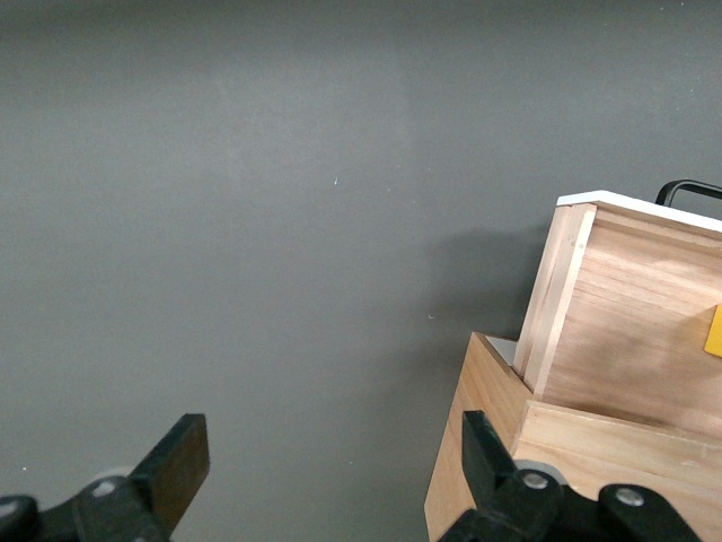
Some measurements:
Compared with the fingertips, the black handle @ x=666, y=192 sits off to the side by 28.6 centimeters right.
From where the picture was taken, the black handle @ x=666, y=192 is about 39.6 centimeters away.
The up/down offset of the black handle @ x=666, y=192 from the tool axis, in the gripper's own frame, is 11.8 centimeters up.
